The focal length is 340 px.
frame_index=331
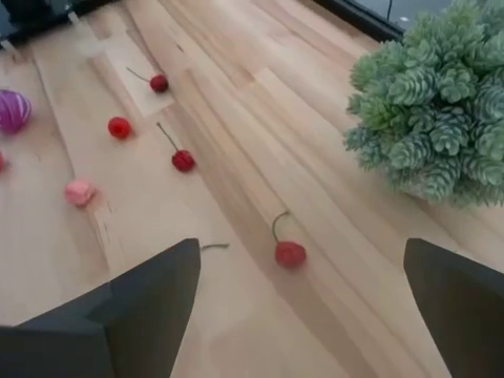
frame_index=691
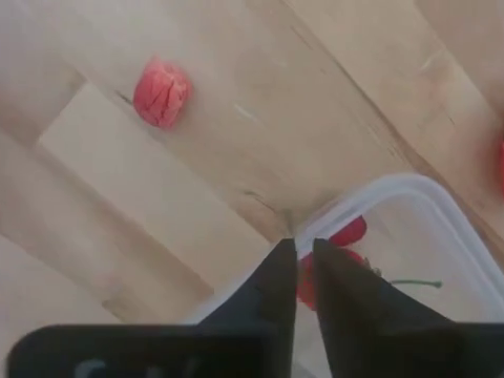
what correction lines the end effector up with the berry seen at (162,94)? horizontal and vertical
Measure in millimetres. 61 mm to the left, then 43 mm up
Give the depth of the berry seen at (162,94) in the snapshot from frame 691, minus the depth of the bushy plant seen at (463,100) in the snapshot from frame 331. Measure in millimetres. -48 mm
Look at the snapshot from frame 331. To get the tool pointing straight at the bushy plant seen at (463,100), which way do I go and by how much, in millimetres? 99 mm to the right, then 36 mm up
